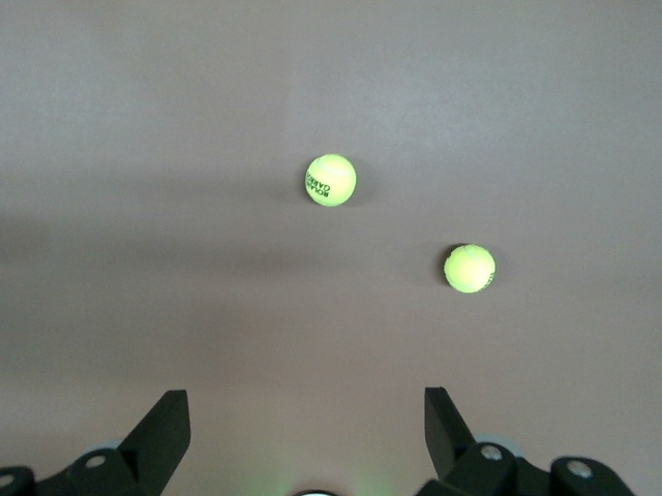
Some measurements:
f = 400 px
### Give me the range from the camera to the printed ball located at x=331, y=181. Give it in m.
about 0.511 meters

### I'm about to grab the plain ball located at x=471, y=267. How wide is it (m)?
about 0.070 meters

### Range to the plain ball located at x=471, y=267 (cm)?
about 53.9 centimeters

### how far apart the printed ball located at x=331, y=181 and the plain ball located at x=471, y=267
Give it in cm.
about 22.0 centimeters

